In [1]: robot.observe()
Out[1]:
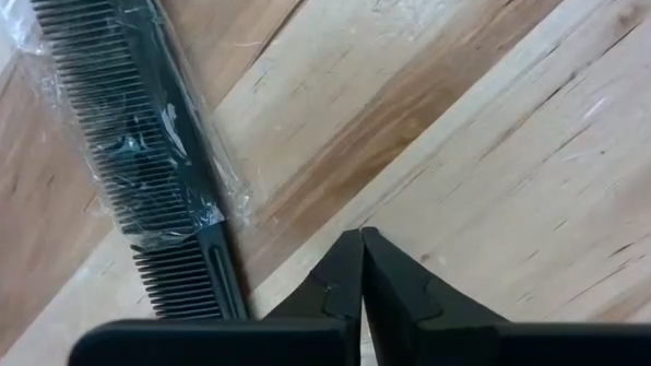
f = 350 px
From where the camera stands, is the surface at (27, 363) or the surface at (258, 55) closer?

The surface at (258, 55)

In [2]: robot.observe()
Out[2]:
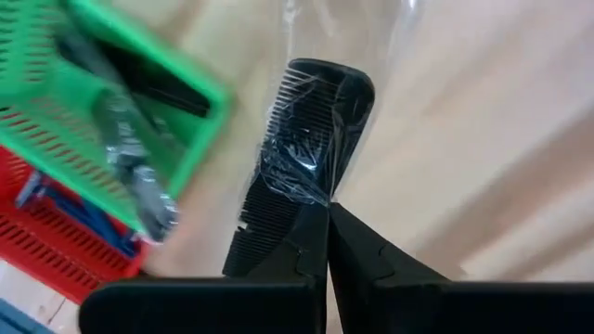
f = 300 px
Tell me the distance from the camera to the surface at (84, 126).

22.2 cm

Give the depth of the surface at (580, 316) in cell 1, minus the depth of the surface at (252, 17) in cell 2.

-10.7 cm

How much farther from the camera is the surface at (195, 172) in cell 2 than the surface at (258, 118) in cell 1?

17.5 cm

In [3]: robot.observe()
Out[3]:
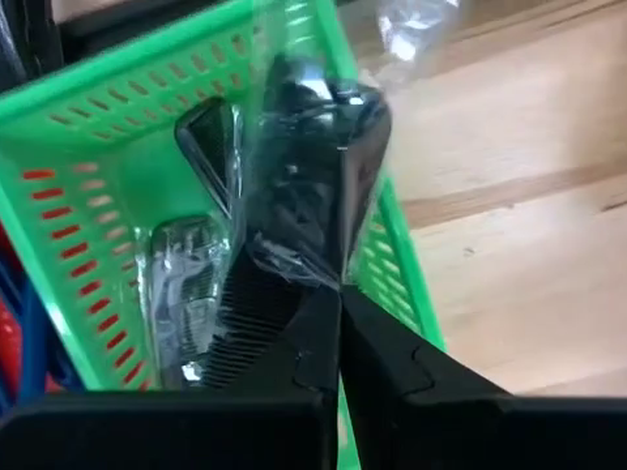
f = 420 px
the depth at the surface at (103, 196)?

16.5 cm

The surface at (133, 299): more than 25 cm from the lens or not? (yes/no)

No

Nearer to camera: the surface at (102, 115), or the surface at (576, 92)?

The surface at (102, 115)

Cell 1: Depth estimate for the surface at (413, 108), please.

6.2 cm

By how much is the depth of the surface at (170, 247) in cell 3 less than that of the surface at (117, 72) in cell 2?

3.6 cm

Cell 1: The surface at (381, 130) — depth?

6.4 cm

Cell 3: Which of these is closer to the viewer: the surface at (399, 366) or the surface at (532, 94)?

The surface at (399, 366)

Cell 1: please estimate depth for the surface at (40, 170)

7.0 cm

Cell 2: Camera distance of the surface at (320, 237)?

7.8 cm

